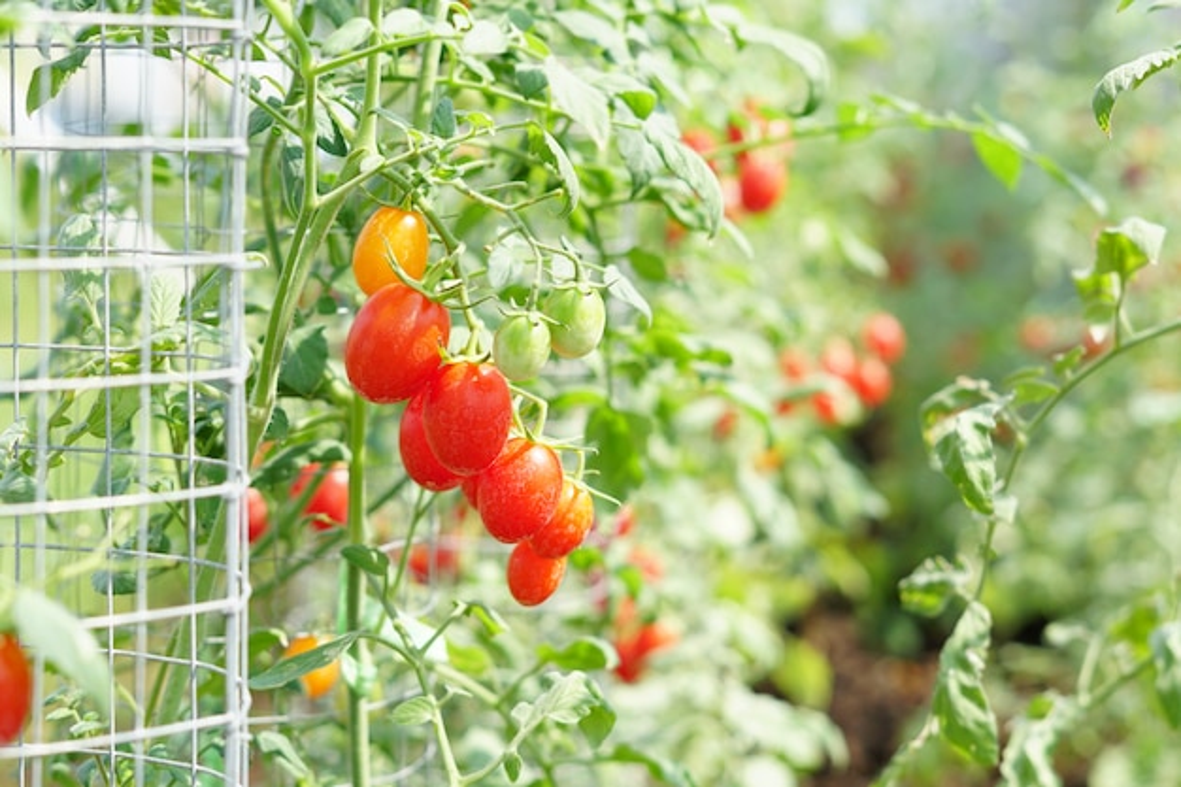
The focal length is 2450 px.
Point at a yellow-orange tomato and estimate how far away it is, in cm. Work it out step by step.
Pixel: (387, 244)
Endpoints: (359, 285), (419, 214)
Span in pixels = sqrt((419 - 359)^2 + (285 - 214)^2) = 93 px
True span: about 2.8 cm
Distance = focal length * true span / span in pixels = 2450 * 2.8 / 93 = 73.8 cm
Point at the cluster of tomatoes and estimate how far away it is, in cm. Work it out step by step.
Pixel: (470, 401)
Endpoints: (372, 216), (565, 570)
Span in pixels = sqrt((565 - 372)^2 + (570 - 216)^2) = 403 px
True span: about 12.1 cm
Distance = focal length * true span / span in pixels = 2450 * 12.1 / 403 = 73.6 cm
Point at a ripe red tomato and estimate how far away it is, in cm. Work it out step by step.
Pixel: (395, 344)
Endpoints: (366, 397), (421, 295)
Span in pixels = sqrt((421 - 366)^2 + (397 - 295)^2) = 116 px
True span: about 3.4 cm
Distance = focal length * true span / span in pixels = 2450 * 3.4 / 116 = 71.8 cm
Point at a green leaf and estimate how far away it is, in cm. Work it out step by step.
Pixel: (966, 687)
Endpoints: (968, 604), (974, 761)
Span in pixels = sqrt((974 - 968)^2 + (761 - 604)^2) = 157 px
True span: about 5.8 cm
Distance = focal length * true span / span in pixels = 2450 * 5.8 / 157 = 90.5 cm
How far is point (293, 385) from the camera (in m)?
0.815
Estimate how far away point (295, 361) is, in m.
0.815
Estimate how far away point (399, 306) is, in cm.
72.4
